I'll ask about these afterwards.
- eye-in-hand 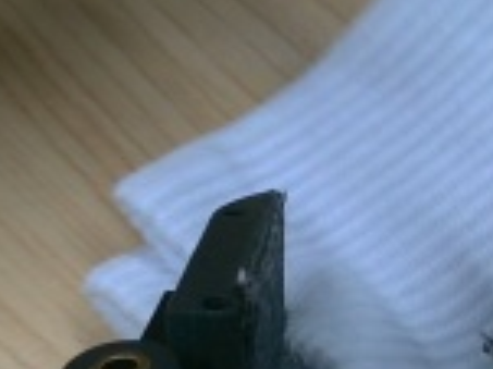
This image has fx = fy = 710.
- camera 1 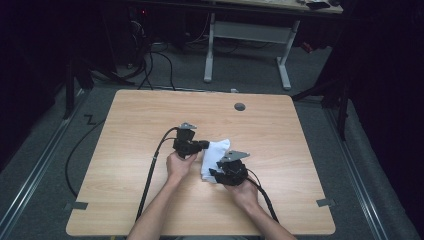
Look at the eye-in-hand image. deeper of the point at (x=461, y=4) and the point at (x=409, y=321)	The point at (x=461, y=4)
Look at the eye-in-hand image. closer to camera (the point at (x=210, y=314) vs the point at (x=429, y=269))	The point at (x=210, y=314)
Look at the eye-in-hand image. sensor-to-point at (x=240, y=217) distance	4 inches
